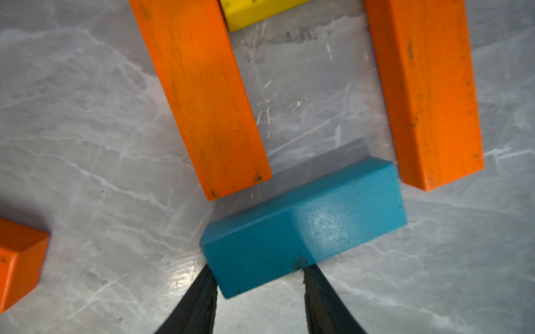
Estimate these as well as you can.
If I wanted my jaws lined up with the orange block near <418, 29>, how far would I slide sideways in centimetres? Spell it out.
right six centimetres

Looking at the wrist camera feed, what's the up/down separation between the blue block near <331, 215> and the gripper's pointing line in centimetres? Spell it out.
up three centimetres

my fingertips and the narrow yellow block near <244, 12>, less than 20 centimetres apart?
yes

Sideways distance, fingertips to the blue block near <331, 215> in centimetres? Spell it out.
right three centimetres

